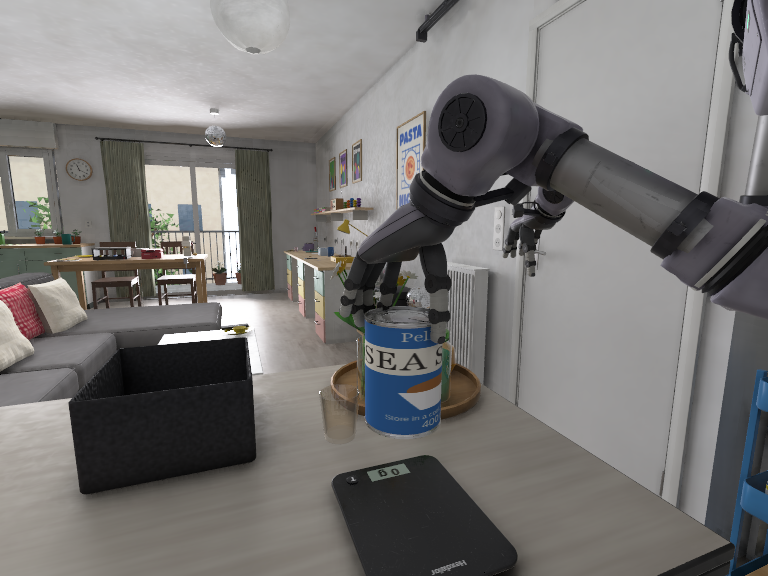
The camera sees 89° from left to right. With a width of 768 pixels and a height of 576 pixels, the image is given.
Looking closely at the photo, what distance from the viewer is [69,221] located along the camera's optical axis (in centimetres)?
555.5

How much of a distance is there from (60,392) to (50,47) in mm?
2886

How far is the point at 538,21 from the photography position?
1.789m

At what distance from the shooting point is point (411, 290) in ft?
9.272

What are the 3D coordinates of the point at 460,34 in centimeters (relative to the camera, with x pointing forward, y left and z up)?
(240.6, -46.8, 155.1)

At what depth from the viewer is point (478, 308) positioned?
2.225m

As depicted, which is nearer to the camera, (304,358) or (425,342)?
(425,342)

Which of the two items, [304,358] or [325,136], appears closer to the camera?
[304,358]

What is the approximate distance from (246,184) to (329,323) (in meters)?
3.539

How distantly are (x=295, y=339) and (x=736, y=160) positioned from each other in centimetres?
354.4

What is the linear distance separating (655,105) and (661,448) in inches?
46.63

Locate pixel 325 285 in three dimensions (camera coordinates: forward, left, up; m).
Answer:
(3.727, 0.554, 0.024)

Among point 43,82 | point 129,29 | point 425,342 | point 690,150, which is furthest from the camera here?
point 43,82

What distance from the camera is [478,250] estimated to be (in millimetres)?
2348

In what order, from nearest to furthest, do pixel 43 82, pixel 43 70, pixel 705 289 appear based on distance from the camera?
pixel 705 289
pixel 43 70
pixel 43 82

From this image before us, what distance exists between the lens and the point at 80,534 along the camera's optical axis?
0.487 m

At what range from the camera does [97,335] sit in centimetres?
255.3

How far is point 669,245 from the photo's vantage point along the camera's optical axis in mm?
297

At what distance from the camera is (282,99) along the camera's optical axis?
4.299 metres

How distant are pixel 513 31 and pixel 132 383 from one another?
221.1cm

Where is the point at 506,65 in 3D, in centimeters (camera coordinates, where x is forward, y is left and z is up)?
(202.9, -63.2, 114.8)

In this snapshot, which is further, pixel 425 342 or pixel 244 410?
pixel 244 410

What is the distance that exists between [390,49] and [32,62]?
9.999ft
